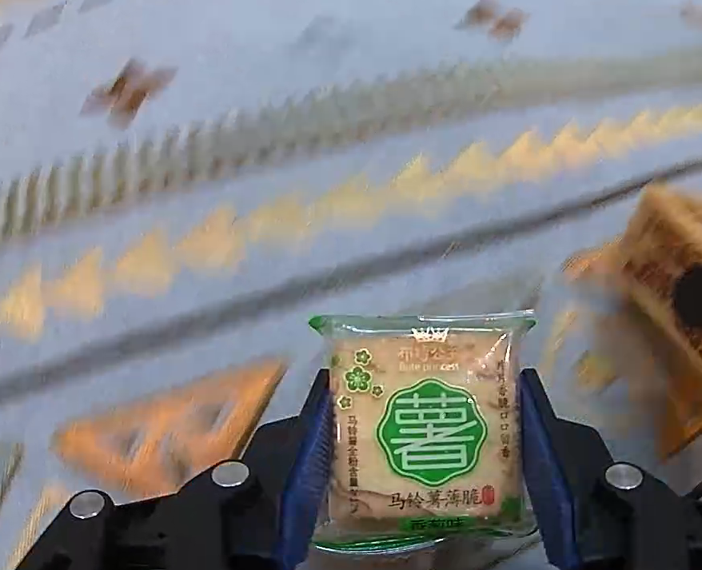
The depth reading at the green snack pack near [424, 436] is 10.3cm.
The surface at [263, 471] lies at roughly 8.4cm from the camera.
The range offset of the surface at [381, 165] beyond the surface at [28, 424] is 5.2cm.
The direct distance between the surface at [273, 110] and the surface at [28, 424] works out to 15.4cm.
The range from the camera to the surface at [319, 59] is 21.1cm.
